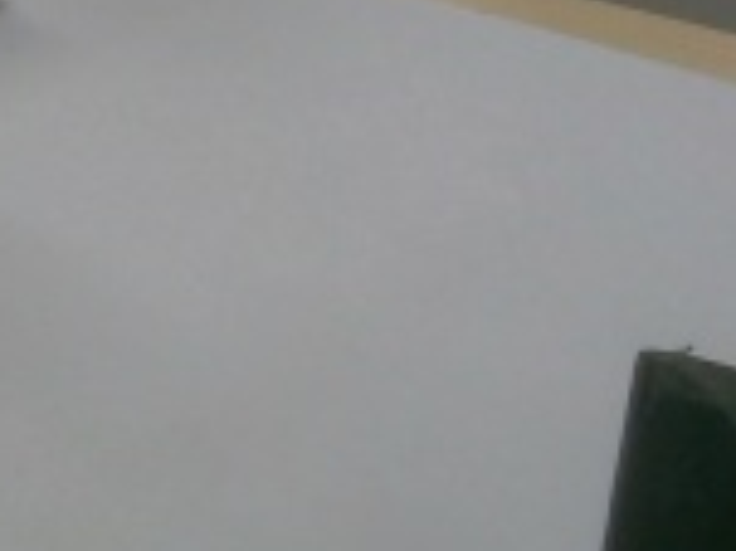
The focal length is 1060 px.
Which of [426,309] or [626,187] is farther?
[626,187]

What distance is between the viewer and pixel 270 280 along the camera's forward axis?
0.32 meters

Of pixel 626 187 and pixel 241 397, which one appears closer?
pixel 241 397

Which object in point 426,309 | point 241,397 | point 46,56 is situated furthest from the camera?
point 46,56

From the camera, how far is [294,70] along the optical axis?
0.43 meters

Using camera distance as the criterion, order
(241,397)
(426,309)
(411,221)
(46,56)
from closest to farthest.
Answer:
(241,397) → (426,309) → (411,221) → (46,56)

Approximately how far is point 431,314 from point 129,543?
11.8cm

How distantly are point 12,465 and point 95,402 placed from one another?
0.03 metres

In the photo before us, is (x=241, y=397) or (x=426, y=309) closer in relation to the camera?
(x=241, y=397)

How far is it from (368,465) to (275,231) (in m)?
0.10

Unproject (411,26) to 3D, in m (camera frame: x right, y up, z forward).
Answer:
(0.016, 0.105, 0.473)

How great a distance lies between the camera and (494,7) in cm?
54.0

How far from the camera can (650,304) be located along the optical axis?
0.33 meters

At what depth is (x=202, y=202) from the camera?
352mm

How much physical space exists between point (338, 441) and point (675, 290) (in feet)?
0.39

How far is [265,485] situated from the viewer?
25.3 centimetres

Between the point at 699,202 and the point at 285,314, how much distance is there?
0.15 m

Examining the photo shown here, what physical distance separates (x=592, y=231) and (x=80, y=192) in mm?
164

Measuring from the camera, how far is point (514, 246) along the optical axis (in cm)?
34.6

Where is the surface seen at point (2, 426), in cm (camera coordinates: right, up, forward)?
(-9.3, -3.9, 25.8)

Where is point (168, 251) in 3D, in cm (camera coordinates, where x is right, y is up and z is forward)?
(-6.2, 0.8, 32.8)

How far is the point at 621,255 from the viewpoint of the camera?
0.35 metres

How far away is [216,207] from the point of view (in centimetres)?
35.1
